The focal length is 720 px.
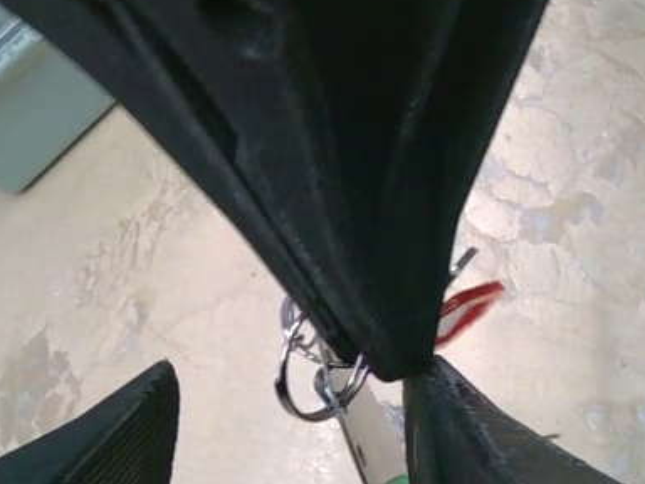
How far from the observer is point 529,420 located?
1.230 ft

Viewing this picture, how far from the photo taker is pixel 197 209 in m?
0.527

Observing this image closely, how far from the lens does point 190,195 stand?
53.5cm

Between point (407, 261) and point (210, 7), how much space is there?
5.6 cm

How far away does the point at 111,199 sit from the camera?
56.5 centimetres

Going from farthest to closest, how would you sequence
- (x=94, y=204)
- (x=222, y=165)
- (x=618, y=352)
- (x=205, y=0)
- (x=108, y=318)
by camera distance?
(x=94, y=204), (x=108, y=318), (x=618, y=352), (x=222, y=165), (x=205, y=0)

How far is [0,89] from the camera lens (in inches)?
20.57

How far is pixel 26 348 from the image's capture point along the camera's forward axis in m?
0.527

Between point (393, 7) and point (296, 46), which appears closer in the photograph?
point (296, 46)

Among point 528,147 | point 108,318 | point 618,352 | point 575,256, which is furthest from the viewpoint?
point 108,318

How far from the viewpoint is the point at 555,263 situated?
1.346 ft

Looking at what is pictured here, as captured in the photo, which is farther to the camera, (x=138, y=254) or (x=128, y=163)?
(x=128, y=163)

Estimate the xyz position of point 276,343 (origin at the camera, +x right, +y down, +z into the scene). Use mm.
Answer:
(-28, 63, 451)

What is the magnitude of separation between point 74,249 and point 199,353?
0.154 meters

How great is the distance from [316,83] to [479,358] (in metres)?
0.342

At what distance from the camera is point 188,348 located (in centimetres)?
47.4

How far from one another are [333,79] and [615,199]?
363mm

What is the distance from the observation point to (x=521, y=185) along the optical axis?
0.440 meters

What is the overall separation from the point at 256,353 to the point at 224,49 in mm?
390

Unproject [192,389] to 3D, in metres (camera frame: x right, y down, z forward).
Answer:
(-0.082, 0.093, 0.459)

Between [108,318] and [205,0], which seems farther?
[108,318]

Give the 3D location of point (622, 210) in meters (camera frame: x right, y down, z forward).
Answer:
(0.172, -0.018, 0.409)

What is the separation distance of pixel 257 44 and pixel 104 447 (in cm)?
6.1
